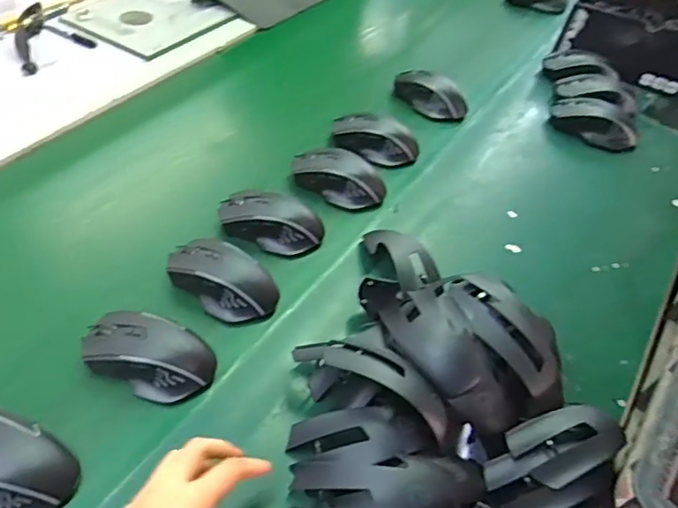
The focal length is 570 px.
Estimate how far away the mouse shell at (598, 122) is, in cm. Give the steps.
Opposite edges: (549, 107), (637, 137)
Physical size ≈ 13.1 cm
Size in pixels = √((637 − 549)² + (137 − 107)²) = 93 px
Distance = focal length × physical size / size in pixels = 570 × 13.1 / 93 = 80.3 cm
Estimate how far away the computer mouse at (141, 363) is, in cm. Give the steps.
Opposite edges: (92, 325), (208, 387)
Physical size ≈ 11.6 cm
Size in pixels = √((208 − 92)² + (387 − 325)²) = 132 px
Distance = focal length × physical size / size in pixels = 570 × 11.6 / 132 = 50.1 cm
